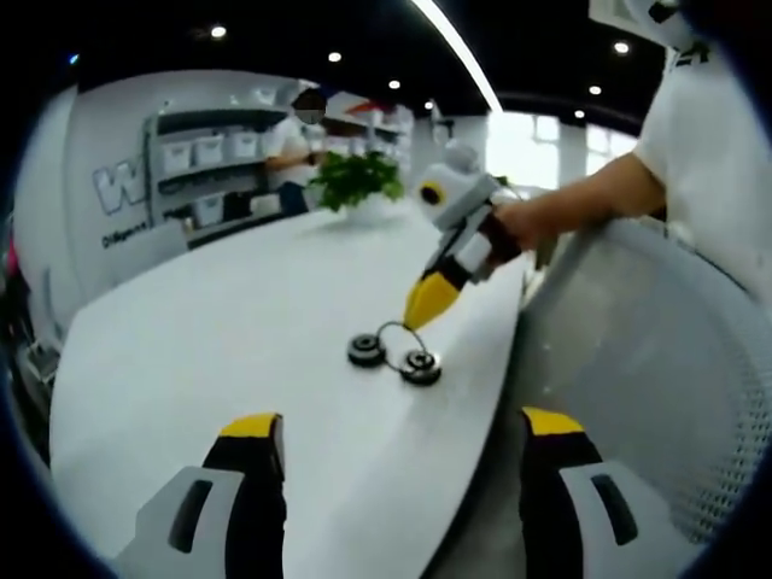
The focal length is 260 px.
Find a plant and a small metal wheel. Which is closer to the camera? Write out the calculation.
Plant: pixel (346, 180), depth ≈ 83.0 cm
Small metal wheel: pixel (366, 349), depth ≈ 26.8 cm
Compare the depths: 26.8 < 83.0
Closer to the camera: small metal wheel
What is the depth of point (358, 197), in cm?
86.3
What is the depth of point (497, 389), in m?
0.231
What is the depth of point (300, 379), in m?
0.250
